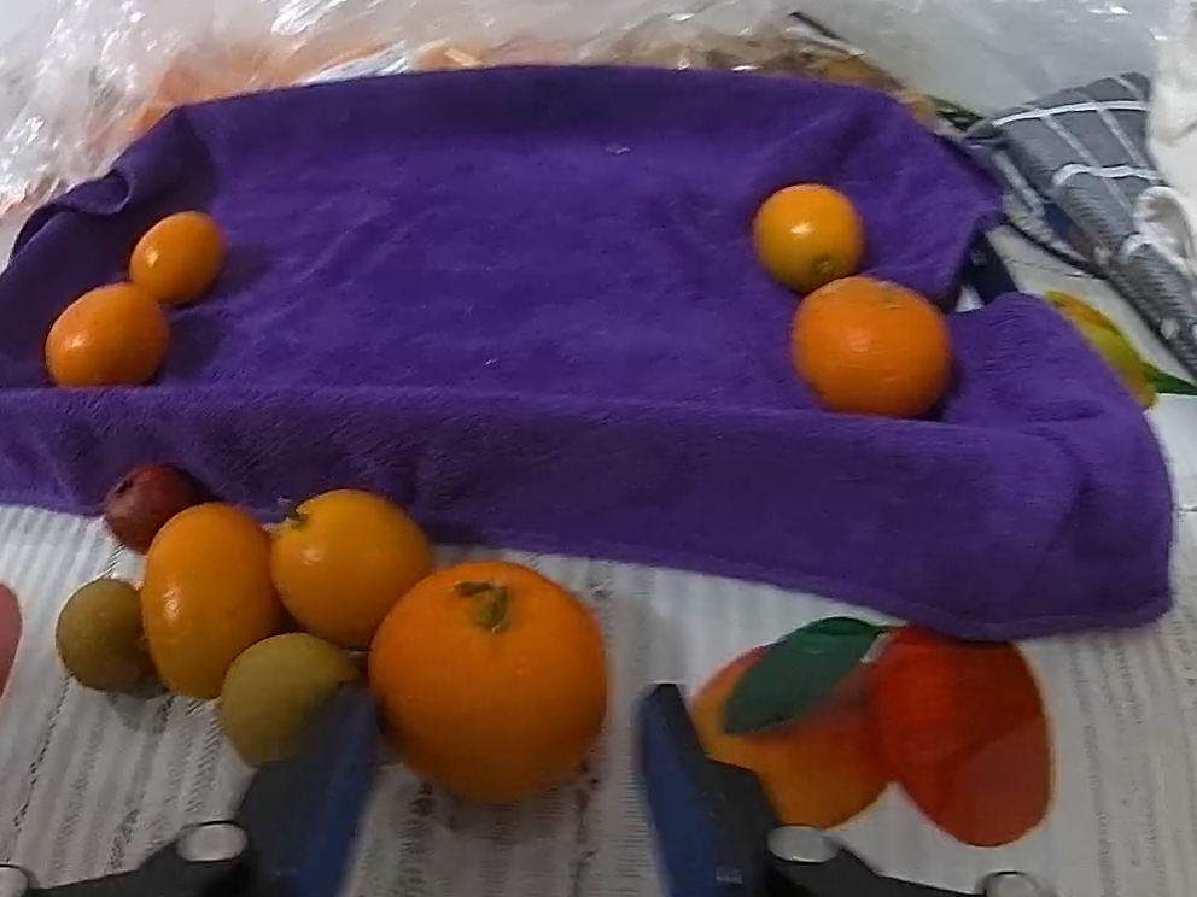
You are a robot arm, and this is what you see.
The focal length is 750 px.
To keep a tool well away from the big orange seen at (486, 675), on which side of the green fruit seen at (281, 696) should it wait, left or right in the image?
Left.
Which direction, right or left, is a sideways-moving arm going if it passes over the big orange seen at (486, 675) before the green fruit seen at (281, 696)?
Left.
